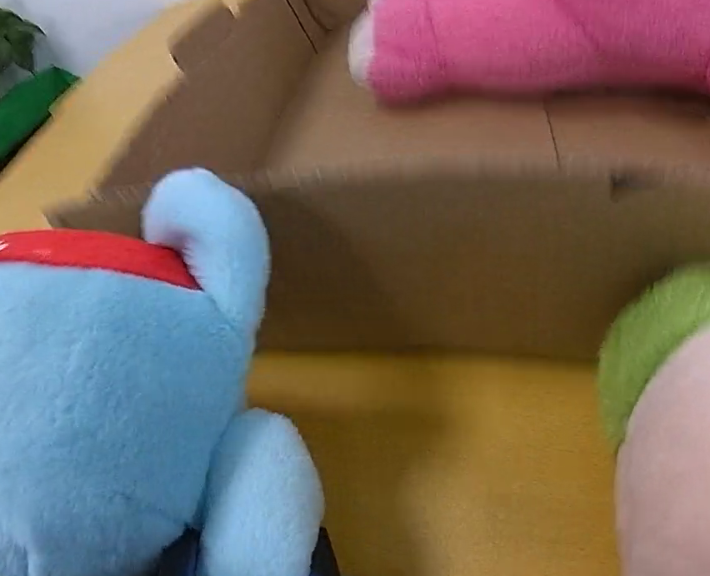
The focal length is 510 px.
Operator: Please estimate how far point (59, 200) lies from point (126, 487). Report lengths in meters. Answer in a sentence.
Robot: A straight line from point (59, 200) to point (126, 487) would be 0.378 m long.
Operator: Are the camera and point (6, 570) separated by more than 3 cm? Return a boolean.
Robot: true
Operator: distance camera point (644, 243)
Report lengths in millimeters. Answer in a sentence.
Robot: The z-distance from the camera to point (644, 243) is 115 mm.
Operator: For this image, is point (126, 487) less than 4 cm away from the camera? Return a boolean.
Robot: false
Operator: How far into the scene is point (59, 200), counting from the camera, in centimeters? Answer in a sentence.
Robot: The depth of point (59, 200) is 37.7 cm.
